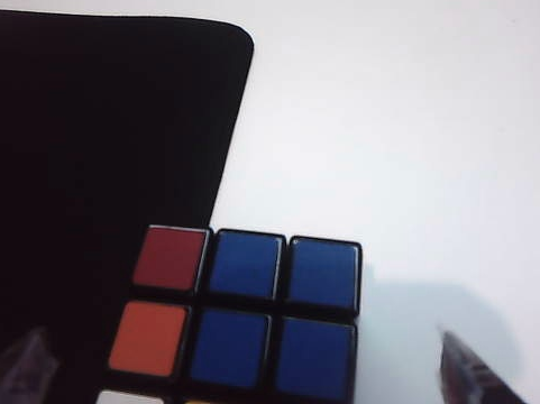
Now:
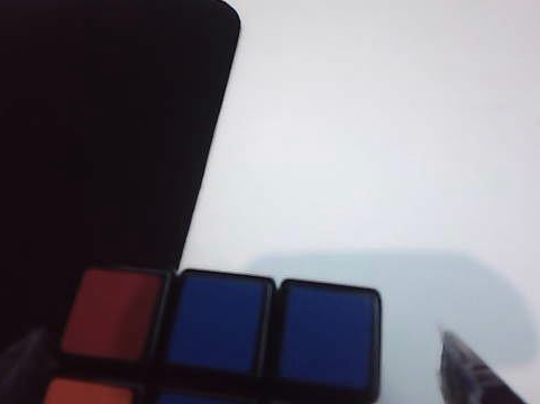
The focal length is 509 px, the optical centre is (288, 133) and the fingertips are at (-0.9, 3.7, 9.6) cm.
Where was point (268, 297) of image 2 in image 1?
[281, 247]
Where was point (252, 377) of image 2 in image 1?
[269, 300]
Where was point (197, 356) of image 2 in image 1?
[230, 286]
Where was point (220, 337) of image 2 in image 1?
[246, 273]
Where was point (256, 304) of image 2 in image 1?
[272, 252]
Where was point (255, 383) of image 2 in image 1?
[273, 304]
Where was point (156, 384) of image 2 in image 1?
[201, 305]
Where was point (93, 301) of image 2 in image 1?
[154, 249]
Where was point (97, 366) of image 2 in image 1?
[158, 293]
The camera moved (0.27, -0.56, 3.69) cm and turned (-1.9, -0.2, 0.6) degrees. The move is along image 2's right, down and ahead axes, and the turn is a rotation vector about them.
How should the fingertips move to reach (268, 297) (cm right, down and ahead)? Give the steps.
Match in image 1: (281, 247)
Lens distortion: small
With the camera's turn undone = (281, 247) rotated by (1.9, 0.2, -0.6) degrees = (284, 229)
Disparity in y = 229 - 297 = -68 px
Pixels from centre = 229 - 133 = 96 px
Depth = (focal length × move down - pixels from centre × move ahead) / disparity = (509 × (-0.56) - 96 × 3.69) / (-68) = (-285.04 - 354.24) / (-68) = -639.28 / (-68) = 9.4 cm
Right of the camera = (x - centre x) × depth / focal length = (268 - 288) × 9.4 / 509 = -0.4 cm
Down from the camera = (y - centre y) × depth / focal length = (297 - 133) × 9.4 / 509 = 3.0 cm
From the fingertips = (right, down, depth) - fingertips = (-0.4, 3.0, 9.4) - (-0.9, 3.7, 9.6) = (0.5, -0.7, -0.2) cm
Between the fingers? yes
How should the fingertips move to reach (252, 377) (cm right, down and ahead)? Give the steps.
Match in image 1: (269, 300)
Lens distortion: small
With the camera's turn undone = (269, 300) rotated by (1.9, 0.2, -0.6) degrees = (273, 282)
Disparity in y = 282 - 377 = -95 px
Pixels from centre = 282 - 133 = 149 px
Depth = (focal length × move down - pixels from centre × move ahead) / disparity = (509 × (-0.56) - 149 × 3.69) / (-95) = (-285.04 - 549.81) / (-95) = -834.85 / (-95) = 8.8 cm
Right of the camera = (x - centre x) × depth / focal length = (252 - 288) × 8.8 / 509 = -0.6 cm
Down from the camera = (y - centre y) × depth / focal length = (377 - 133) × 8.8 / 509 = 4.2 cm
From the fingertips = (right, down, depth) - fingertips = (-0.6, 4.2, 8.8) - (-0.9, 3.7, 9.6) = (0.3, 0.5, -0.8) cm
Between the fingers? yes
